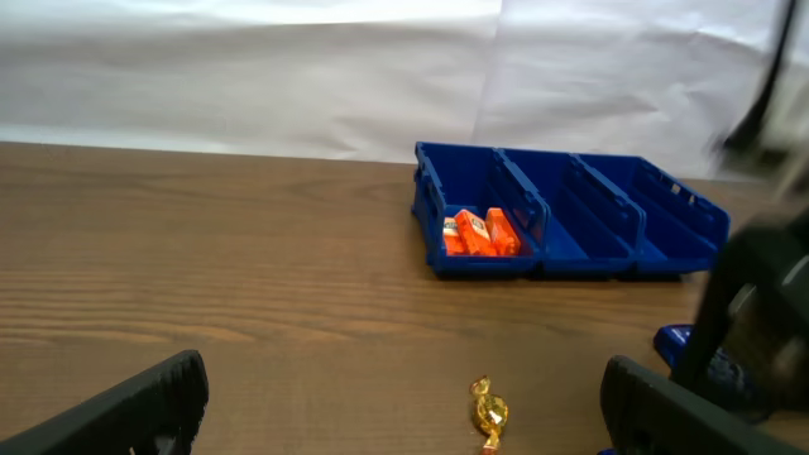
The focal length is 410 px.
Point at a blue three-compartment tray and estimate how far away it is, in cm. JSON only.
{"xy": [604, 215], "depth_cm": 42.8}
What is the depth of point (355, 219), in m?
0.472
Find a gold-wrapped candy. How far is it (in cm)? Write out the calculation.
Position in the image: (489, 410)
Edges: (473, 416), (507, 413)
Size in pixels = √((507 - 473)² + (416 - 413)²) = 34 px
Real size ≈ 2.2 cm
Distance = focal length × real size / size in pixels = 410 × 2.2 / 34 = 26.5 cm
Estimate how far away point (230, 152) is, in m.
0.590
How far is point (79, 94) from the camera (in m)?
0.536
